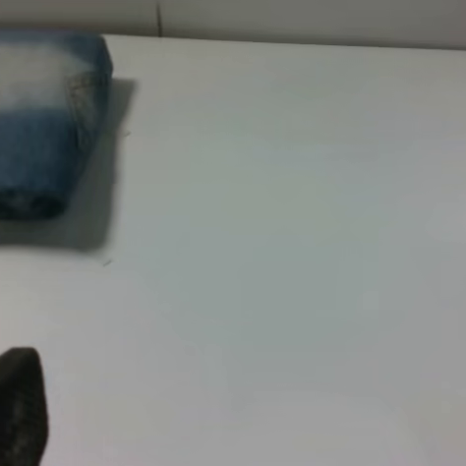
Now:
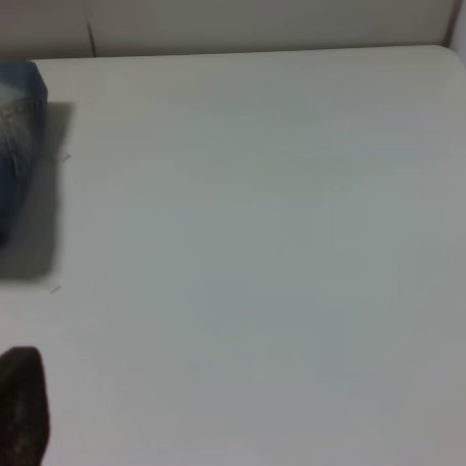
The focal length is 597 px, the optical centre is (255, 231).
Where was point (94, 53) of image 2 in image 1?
[160, 33]
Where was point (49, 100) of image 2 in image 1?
[114, 76]
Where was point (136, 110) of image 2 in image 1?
[197, 93]
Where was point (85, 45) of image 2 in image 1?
[152, 24]
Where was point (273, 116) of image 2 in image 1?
[334, 110]
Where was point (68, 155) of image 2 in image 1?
[128, 132]
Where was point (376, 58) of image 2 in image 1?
[443, 60]
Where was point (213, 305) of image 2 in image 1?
[260, 294]
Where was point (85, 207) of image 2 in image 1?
[141, 185]
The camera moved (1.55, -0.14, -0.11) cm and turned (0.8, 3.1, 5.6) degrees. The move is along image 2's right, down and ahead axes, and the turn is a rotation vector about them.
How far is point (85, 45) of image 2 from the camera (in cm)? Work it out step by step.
Match in image 1: (152, 24)
Lens distortion: small
Corrected for the turn = (152, 24) rotated by (-0.8, -3.1, -5.6) degrees = (99, 44)
Shift in x = 99 - 85 = 14 px
Pixels from centre = 99 - 255 = -156 px
Depth = (focal length * move right - pixels from centre * move ahead) / shift = (597 * 1.55 - (-156) * (-0.11)) / 14 = (925.35 - 17.16) / 14 = 908.19 / 14 = 64.9 cm
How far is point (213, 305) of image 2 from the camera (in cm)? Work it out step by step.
Match in image 1: (260, 294)
Lens distortion: small
Corrected for the turn = (260, 294) rotated by (-0.8, -3.1, -5.6) degrees = (234, 303)
Shift in x = 234 - 213 = 21 px
Pixels from centre = 234 - 255 = -21 px
Depth = (focal length * move right - pixels from centre * move ahead) / shift = (597 * 1.55 - (-21) * (-0.11)) / 21 = (925.35 - 2.31) / 21 = 923.04 / 21 = 44.0 cm
